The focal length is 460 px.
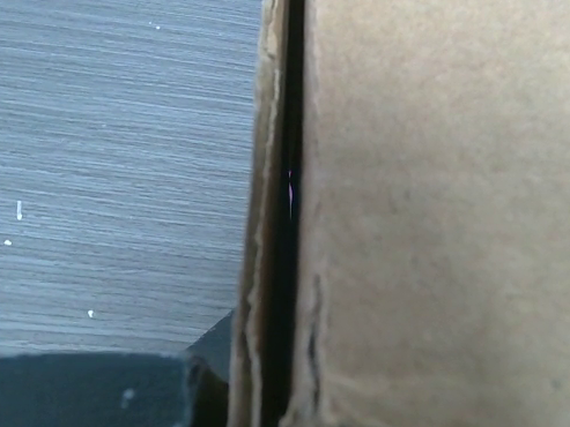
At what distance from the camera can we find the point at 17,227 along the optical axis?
0.733 ft

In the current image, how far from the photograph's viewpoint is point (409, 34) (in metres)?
0.051

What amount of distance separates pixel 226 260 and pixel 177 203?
4.1 centimetres

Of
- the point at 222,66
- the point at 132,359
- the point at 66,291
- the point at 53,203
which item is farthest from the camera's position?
the point at 222,66

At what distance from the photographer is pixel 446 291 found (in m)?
0.037

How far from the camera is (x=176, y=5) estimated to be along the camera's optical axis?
306 mm

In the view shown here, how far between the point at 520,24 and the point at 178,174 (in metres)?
0.211

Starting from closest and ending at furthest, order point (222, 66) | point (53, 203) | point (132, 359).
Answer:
point (132, 359)
point (53, 203)
point (222, 66)

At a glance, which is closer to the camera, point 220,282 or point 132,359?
point 132,359

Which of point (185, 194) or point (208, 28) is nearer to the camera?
point (185, 194)

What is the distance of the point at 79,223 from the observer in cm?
22.7

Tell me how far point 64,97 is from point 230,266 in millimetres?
141

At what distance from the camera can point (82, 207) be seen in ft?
0.760

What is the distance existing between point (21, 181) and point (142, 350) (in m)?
0.111

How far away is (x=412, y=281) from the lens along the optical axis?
38mm

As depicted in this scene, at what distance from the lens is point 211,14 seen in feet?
1.000

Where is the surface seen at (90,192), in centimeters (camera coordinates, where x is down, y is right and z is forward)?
(-1.1, -10.0, 23.6)

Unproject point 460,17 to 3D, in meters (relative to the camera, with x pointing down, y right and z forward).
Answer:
(-0.023, 0.020, 0.052)

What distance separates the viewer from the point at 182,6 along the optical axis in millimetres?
306

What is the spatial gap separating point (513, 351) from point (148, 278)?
201mm

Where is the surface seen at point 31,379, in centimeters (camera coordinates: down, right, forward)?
(1.2, -1.8, 3.3)

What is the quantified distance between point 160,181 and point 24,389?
0.217 meters

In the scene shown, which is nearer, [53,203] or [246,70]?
[53,203]
